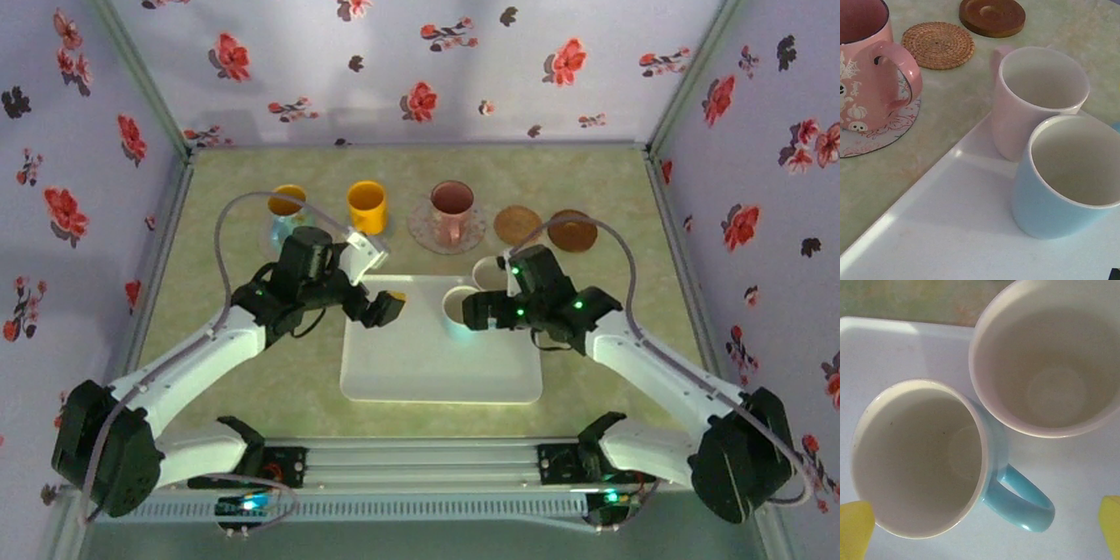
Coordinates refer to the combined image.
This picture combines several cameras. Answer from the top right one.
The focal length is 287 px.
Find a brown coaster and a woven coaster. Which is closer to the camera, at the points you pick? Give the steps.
Brown coaster: pixel (993, 15), depth ≈ 46.4 cm
Woven coaster: pixel (939, 45), depth ≈ 41.8 cm
Comparison: 41.8 < 46.4
Closer to the camera: woven coaster
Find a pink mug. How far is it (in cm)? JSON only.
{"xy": [840, 65], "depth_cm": 24.4}
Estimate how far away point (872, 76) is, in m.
0.264
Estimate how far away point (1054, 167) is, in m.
0.277
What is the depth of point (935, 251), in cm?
26.8
